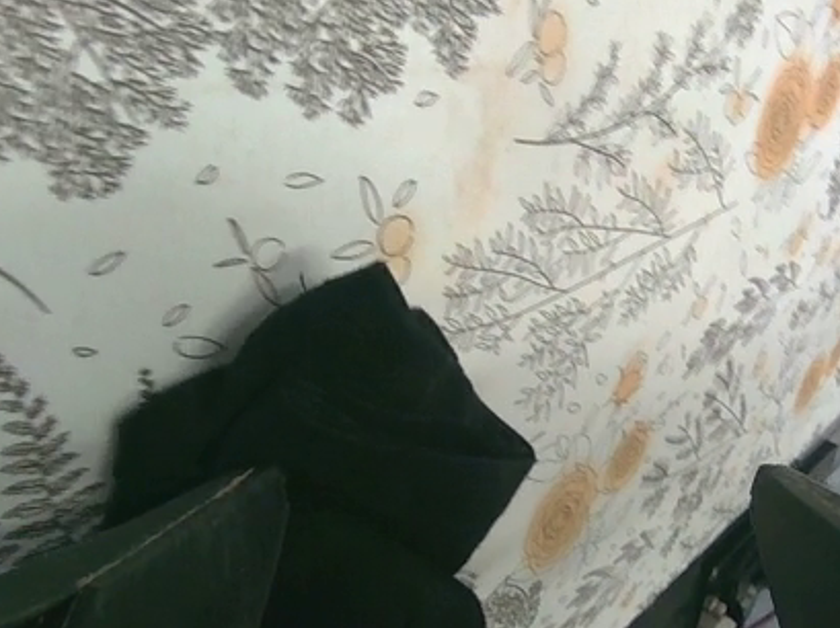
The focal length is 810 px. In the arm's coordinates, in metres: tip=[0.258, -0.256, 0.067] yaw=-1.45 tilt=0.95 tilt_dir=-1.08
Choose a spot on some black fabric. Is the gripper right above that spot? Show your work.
Black fabric: pixel (346, 393)
Going straight down, the gripper lands at: (390, 418)
Error right in the picture ≈ -0.008 m
Error up in the picture ≈ 0.009 m
Picture right, in the arm's axes = (cos(yaw), sin(yaw)) = (cos(-1.45), sin(-1.45)) = (0.121, -0.993)
Picture up, in the arm's axes = (-sin(yaw), cos(yaw)) = (0.993, 0.121)
Move = error right × picture right + error up × picture up = -0.008 × (0.121, -0.993) + 0.009 × (0.993, 0.121) = (0.008, 0.009) m
Goal = tip + move = (0.258, -0.256) + (0.008, 0.009) = (0.266, -0.247) m
Distance to move = √(0.008² + 0.009²) = 0.012 m
Lined up (within 0.02 m)? 0.012 < 0.02, so yes
